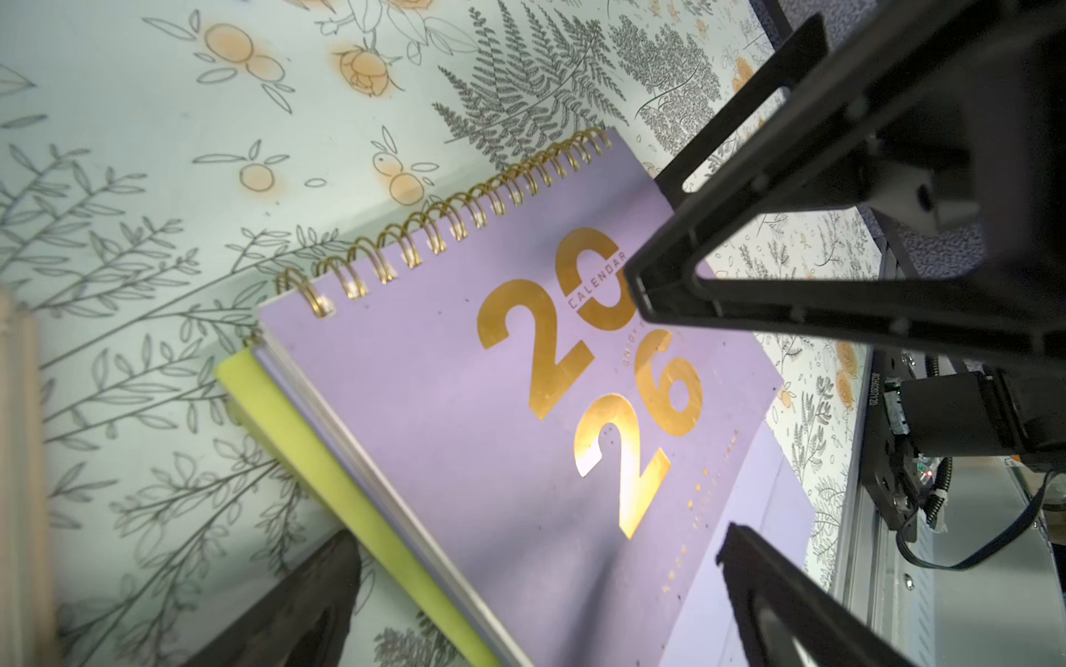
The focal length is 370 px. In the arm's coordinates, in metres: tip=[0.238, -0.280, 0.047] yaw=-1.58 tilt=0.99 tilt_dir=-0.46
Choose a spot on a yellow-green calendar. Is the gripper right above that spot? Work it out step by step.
Yellow-green calendar: at (322, 462)
Spot straight below the gripper: (531, 542)
Gap right in the picture ≈ -0.051 m
Gap up in the picture ≈ 0.018 m
Picture right, in the arm's axes = (cos(yaw), sin(yaw)) = (cos(-1.58), sin(-1.58)) = (-0.009, -1.000)
Picture up, in the arm's axes = (-sin(yaw), cos(yaw)) = (1.000, -0.009)
Move = gap right × picture right + gap up × picture up = -0.051 × (-0.009, -1.000) + 0.018 × (1.000, -0.009) = (0.018, 0.051) m
Goal = tip + move = (0.238, -0.280) + (0.018, 0.051) = (0.256, -0.229) m
Length of the move = √(0.018² + 0.051²) = 0.054 m
Lined up (within 0.02 m)? 0.054 ≥ 0.02, so no
